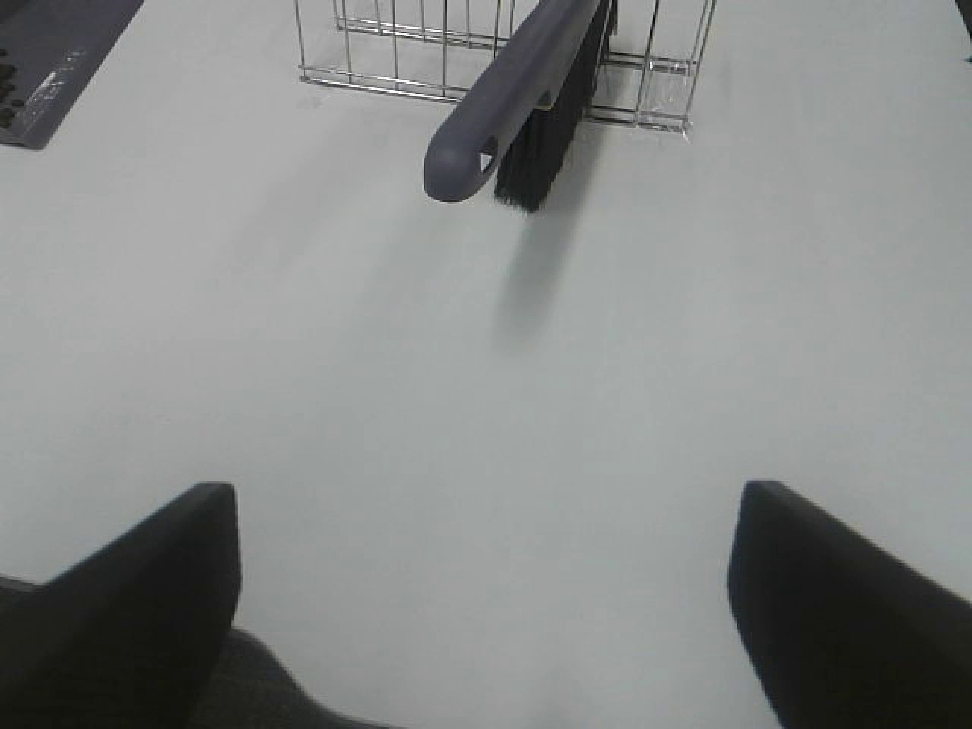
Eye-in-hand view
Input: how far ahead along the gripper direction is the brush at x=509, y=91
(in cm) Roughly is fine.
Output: 28
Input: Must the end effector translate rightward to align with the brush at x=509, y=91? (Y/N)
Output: Y
